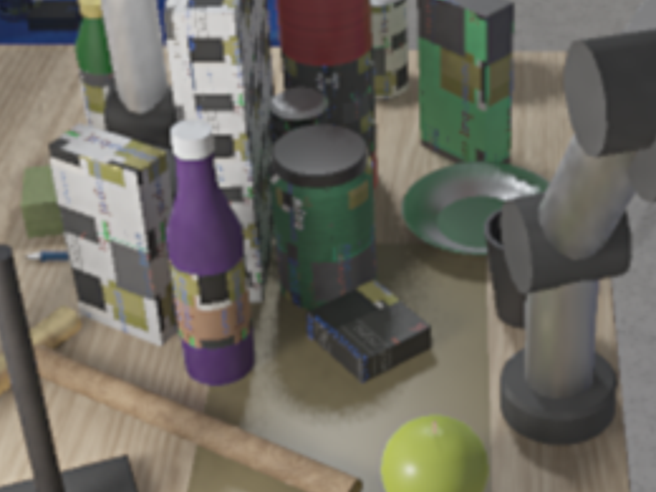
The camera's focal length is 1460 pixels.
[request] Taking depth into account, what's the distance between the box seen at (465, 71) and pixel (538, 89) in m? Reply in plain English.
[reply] About 0.21 m apart.
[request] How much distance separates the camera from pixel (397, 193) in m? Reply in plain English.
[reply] Depth: 1.45 m.
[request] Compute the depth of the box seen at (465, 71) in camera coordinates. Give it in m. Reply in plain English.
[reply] I'd estimate 1.41 m.
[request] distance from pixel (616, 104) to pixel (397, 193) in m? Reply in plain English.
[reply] It's about 0.62 m.
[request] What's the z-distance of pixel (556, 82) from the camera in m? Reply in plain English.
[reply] Estimated at 1.61 m.
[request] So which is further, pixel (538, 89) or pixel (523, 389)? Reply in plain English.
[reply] The farther one is pixel (538, 89).
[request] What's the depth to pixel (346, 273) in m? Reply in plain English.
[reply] Around 1.27 m.
